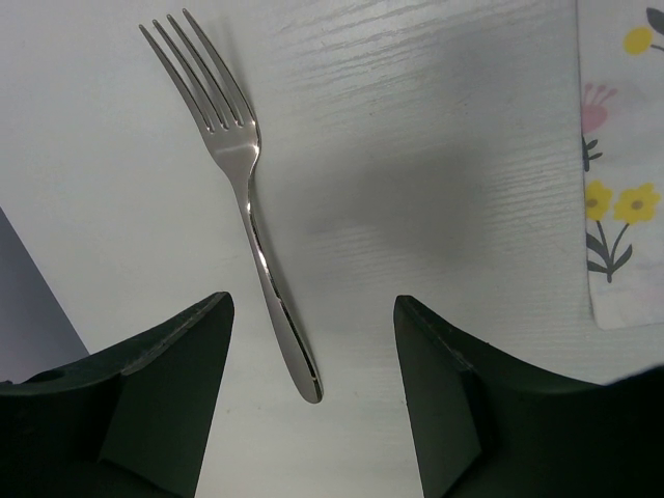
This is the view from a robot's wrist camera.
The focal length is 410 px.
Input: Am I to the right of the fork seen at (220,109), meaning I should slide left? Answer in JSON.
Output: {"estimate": true}
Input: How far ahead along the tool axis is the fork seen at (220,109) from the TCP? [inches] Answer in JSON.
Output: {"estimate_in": 3}
